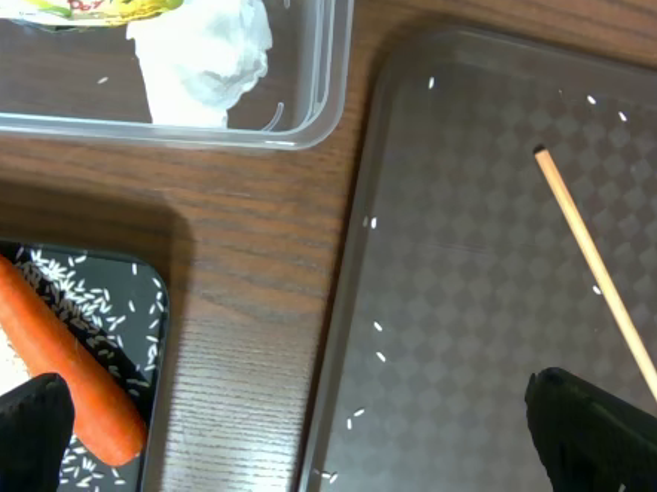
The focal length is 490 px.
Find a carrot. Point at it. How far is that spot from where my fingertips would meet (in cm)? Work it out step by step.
Where the fingertips would meet: at (296, 395), depth ≈ 9.5 cm
Carrot: at (110, 427), depth ≈ 24.6 cm
Forward = object depth − fingertip depth = 24.6 − 9.5 = 15.1 cm
Right of the fingertips ≈ -9.7 cm
Down from the fingertips ≈ 7.0 cm
Straight-line distance = √(forward² + right² + down²) = √(15.1² + (-9.7)² + 7.0²) = 19.3 cm
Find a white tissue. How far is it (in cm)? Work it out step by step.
Position in the image: (202, 45)
Edges: (136, 42), (271, 42)
Apparent span = 271 − 136 = 135 px
Physical span ≈ 7.0 cm
Distance from the camera = focal length × physical span ÷ apparent span = 490 × 7.0 ÷ 135 = 25.4 cm
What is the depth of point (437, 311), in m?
0.285
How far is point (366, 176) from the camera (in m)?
0.279
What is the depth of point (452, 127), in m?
0.283
